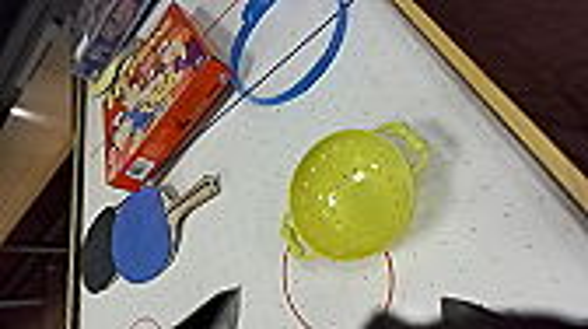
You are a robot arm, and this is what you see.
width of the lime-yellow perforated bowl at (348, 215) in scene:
0.112 m.
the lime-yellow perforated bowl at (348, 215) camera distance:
0.312 m.
